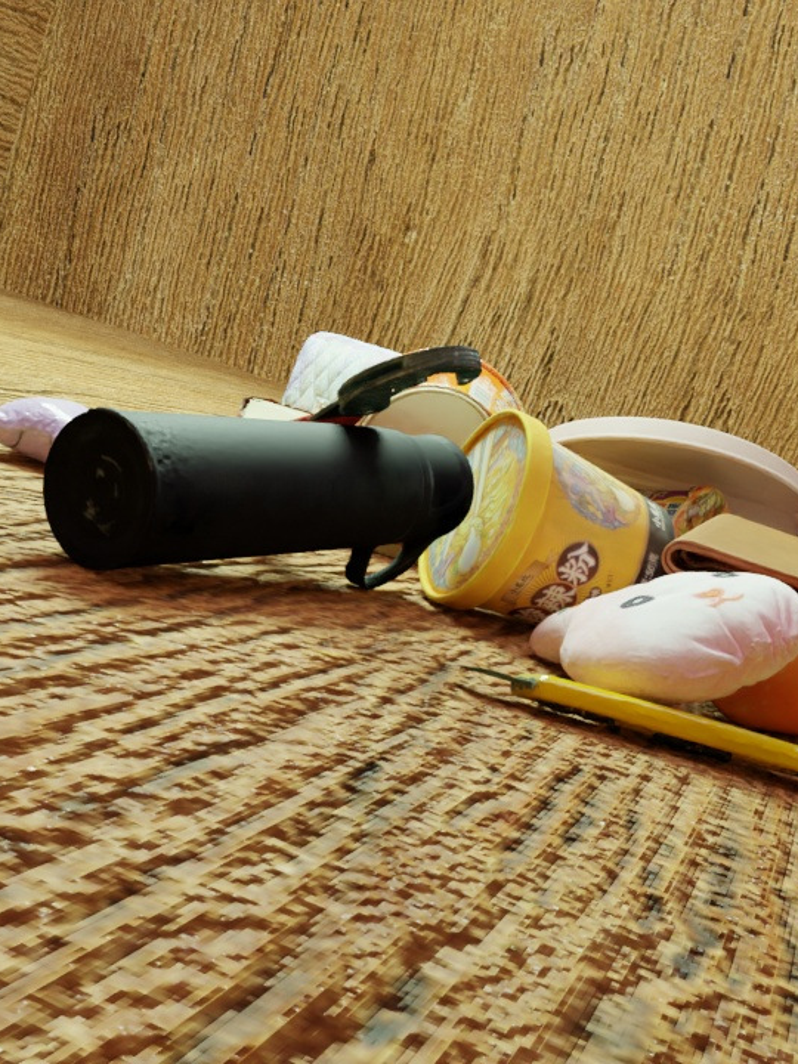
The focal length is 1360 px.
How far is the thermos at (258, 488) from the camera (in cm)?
66.7
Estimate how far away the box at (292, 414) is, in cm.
91.7
